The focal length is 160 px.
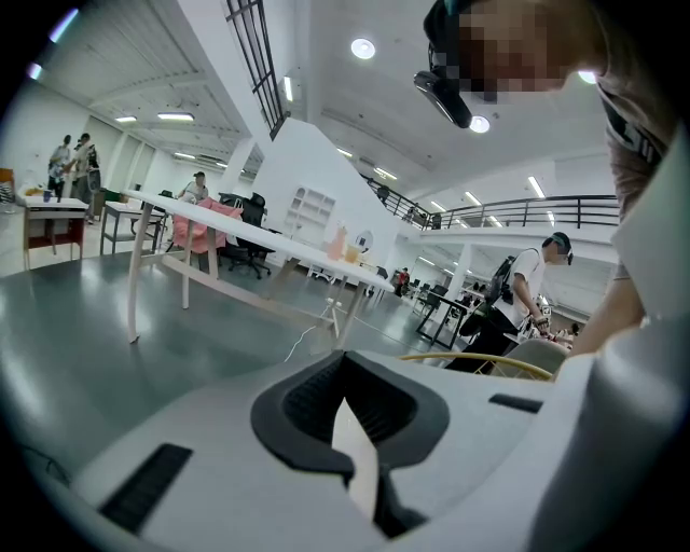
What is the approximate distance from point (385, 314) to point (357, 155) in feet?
26.309

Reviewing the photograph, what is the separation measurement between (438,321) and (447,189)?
5.891 meters

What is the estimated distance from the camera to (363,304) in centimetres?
319.3

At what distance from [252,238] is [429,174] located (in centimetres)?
877.3

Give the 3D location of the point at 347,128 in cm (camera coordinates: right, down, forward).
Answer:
(24.2, -622.7, 568.9)

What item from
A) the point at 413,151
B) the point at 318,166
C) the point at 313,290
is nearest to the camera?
the point at 313,290

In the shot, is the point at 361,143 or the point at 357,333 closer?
the point at 357,333

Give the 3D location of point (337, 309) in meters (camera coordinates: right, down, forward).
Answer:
(-0.062, 0.569, 2.322)

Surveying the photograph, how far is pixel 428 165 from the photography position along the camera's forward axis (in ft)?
19.371

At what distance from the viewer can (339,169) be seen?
3.598 metres

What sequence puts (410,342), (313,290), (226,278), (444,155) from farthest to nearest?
1. (444,155)
2. (313,290)
3. (410,342)
4. (226,278)

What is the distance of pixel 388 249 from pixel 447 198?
5.866m

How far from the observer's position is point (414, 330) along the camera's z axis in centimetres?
266.7

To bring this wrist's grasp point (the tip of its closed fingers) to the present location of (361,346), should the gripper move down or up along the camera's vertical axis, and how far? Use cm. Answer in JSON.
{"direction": "down", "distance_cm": 72.2}

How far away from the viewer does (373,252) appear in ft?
13.997

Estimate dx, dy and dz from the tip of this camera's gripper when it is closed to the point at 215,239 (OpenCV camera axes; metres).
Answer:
(-0.594, -0.198, 0.516)

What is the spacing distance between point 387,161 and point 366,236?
5.517 metres

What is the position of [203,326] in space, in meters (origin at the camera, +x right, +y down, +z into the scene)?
(-0.912, 0.362, 0.836)

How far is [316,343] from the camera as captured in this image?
123.3cm

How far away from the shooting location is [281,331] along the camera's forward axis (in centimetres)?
120.1

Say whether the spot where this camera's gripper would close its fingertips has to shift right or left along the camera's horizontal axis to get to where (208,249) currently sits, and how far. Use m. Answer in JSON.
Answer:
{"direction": "left", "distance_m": 0.622}

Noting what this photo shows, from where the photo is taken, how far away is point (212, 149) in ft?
11.401

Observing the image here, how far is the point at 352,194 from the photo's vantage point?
3.791 metres

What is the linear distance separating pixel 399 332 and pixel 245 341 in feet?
6.967

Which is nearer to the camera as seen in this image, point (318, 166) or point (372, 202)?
point (318, 166)

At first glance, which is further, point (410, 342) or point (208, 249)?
point (410, 342)

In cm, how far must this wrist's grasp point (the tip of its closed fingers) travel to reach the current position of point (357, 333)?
184.1
